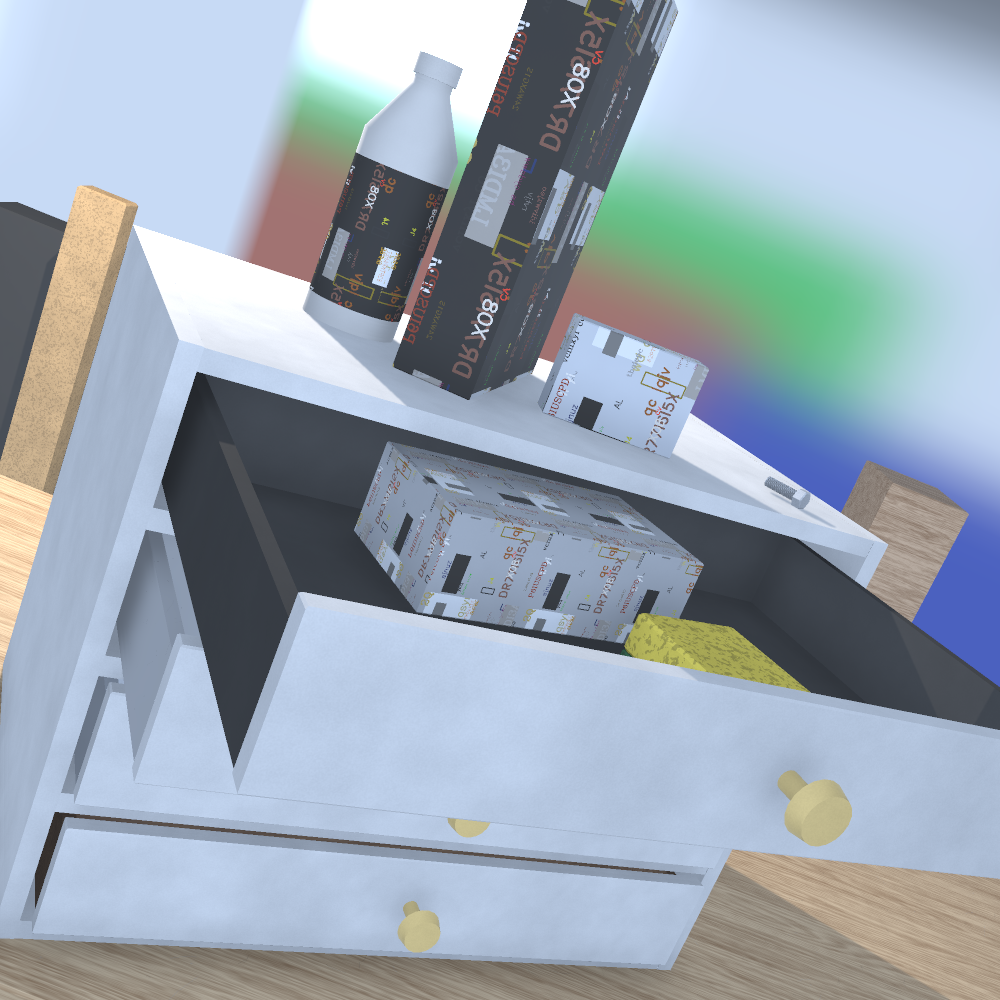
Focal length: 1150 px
depth order point 215,624 vs the bottle at 388,207 - farther: bottle at 388,207
range point 215,624 to the bolt at 793,495 (inches): 17.8
depth of point 675,788 (inches): 18.2
range to the box at 622,386 (inches): 29.9
the bolt at 793,495 depth (from camera) (inches): 31.0
point 924,575 distance to camera (inches): 137.8
point 711,558 vs point 307,992 nearer: point 307,992
